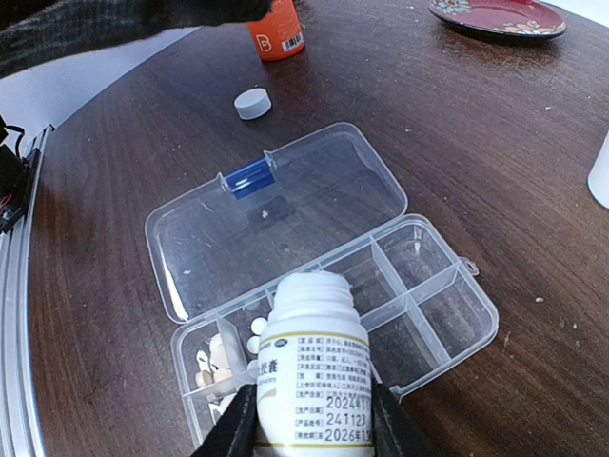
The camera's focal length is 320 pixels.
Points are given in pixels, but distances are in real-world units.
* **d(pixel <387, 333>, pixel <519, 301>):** 61 millimetres
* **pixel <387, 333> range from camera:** 127 millimetres
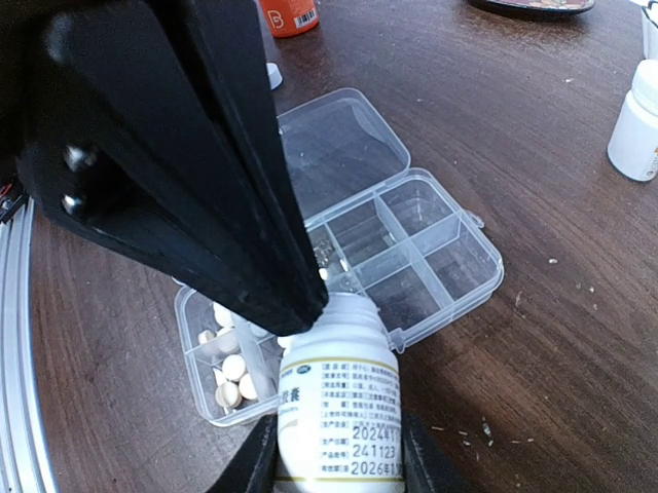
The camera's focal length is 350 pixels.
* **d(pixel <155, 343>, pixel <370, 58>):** 248 millimetres
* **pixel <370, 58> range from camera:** 248 millimetres
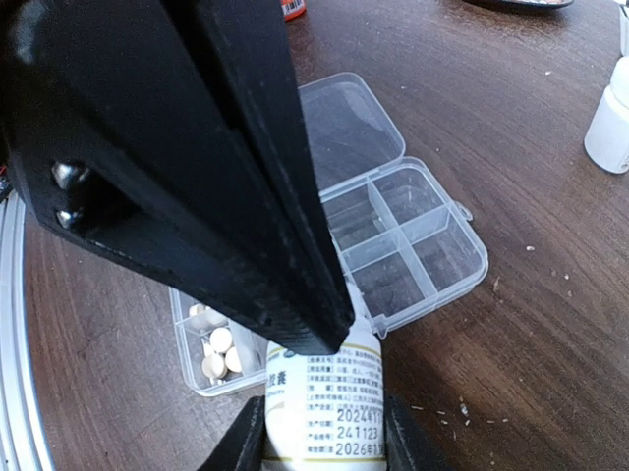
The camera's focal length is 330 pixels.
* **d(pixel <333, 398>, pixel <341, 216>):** 99 millimetres
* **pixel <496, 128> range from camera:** 166 millimetres
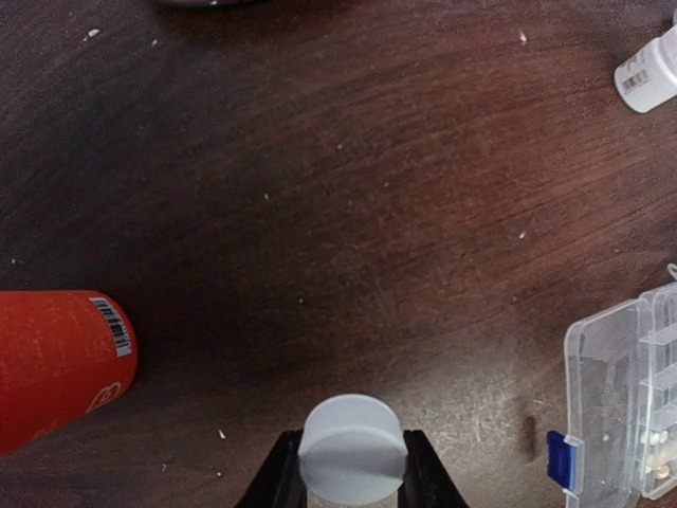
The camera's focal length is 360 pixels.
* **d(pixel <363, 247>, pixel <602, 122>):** 153 millimetres
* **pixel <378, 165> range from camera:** 147 millimetres
